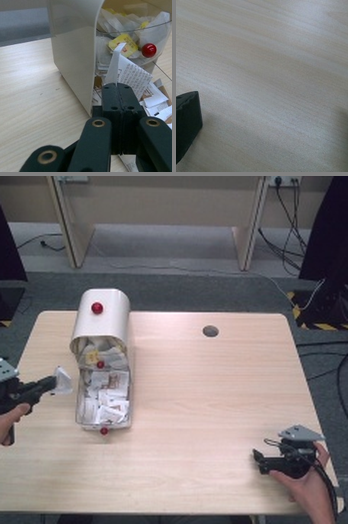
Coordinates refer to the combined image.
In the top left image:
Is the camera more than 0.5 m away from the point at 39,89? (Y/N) N.
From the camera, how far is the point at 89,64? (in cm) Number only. 20
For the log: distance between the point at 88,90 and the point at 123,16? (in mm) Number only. 120
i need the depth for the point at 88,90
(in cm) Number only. 23
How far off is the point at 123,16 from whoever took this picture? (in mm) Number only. 234
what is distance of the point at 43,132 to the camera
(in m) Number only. 0.26
